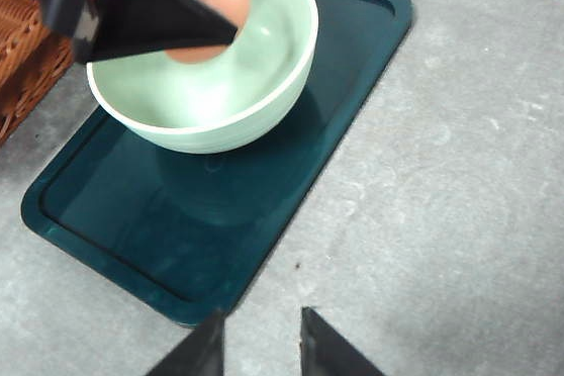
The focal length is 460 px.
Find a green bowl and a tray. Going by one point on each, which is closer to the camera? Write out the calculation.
Green bowl: at (223, 103), depth ~ 30.0 cm
Tray: at (231, 225), depth ~ 26.8 cm
Comparison: 26.8 < 30.0
Answer: tray
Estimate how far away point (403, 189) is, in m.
0.264
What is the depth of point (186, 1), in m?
0.215
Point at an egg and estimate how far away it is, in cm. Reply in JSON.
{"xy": [217, 2], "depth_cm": 23.2}
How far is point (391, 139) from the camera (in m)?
0.279
